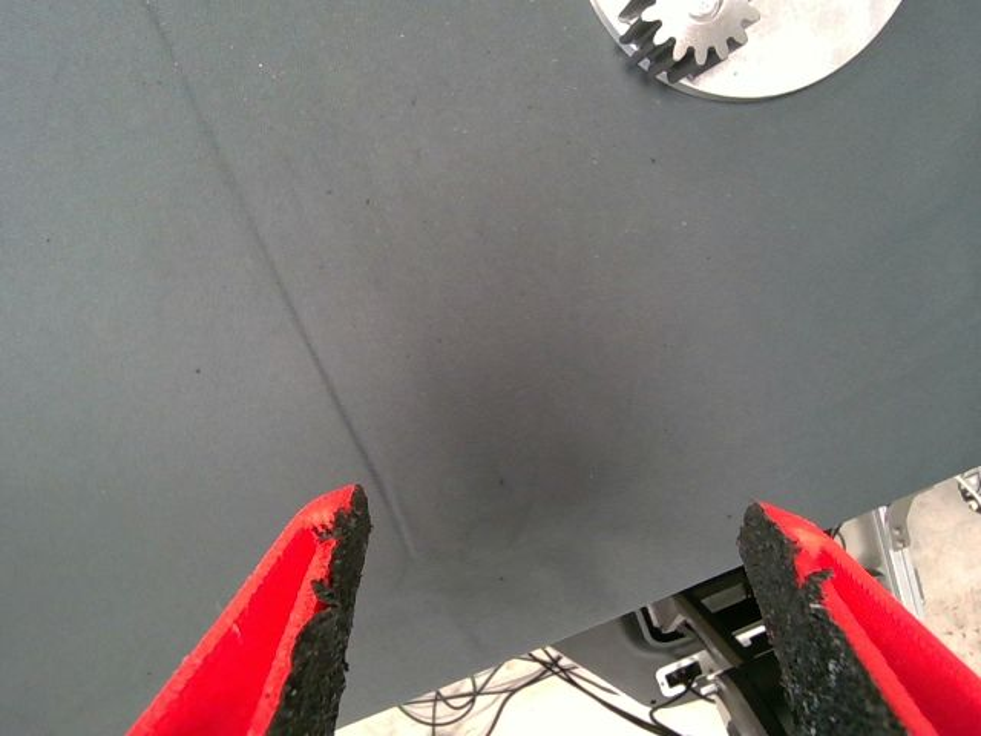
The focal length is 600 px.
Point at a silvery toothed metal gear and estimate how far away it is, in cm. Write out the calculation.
Position in the image: (682, 37)
Endpoints: (621, 40), (747, 40)
Span in pixels = 747 − 621 = 126 px
Real span ≈ 4.8 cm
Depth = focal length × real span ÷ span in pixels = 600 × 4.8 ÷ 126 = 22.9 cm
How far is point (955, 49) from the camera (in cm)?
23.7
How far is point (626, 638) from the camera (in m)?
0.941
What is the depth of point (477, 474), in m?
0.257
